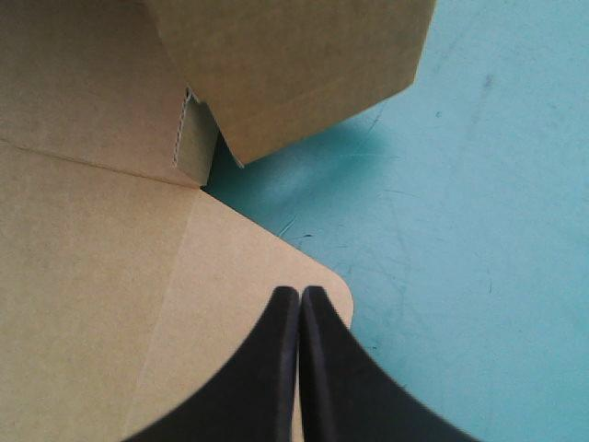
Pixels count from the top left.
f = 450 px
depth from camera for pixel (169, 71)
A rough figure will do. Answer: 29 centimetres
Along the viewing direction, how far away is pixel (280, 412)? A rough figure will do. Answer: 7 centimetres
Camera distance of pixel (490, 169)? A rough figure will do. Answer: 26 centimetres
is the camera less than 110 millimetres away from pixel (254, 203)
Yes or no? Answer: No
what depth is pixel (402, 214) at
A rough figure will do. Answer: 26 centimetres
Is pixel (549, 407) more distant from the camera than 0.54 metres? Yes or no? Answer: No
